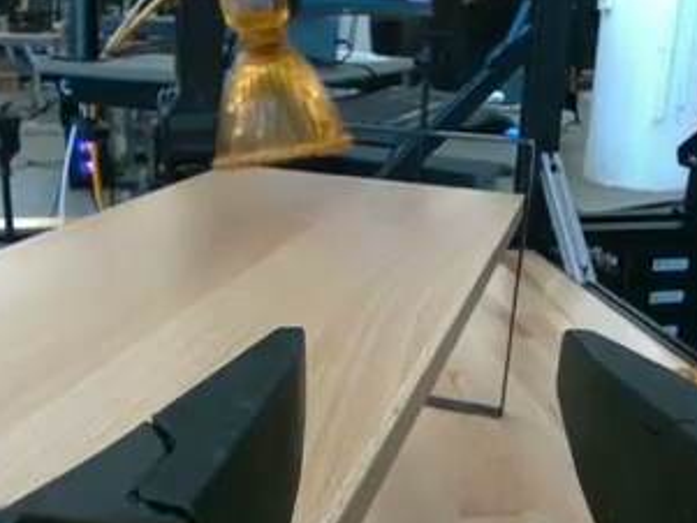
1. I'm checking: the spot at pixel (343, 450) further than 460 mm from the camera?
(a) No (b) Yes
a
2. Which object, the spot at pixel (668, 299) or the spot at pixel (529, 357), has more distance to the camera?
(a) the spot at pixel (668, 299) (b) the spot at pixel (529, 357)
a
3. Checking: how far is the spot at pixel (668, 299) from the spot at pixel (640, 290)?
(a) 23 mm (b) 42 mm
b
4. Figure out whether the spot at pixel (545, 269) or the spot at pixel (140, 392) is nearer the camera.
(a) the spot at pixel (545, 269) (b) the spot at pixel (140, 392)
b
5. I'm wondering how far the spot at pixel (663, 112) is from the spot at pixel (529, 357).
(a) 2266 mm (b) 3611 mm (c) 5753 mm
b
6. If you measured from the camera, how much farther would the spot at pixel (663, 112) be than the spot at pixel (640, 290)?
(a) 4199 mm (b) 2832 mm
b
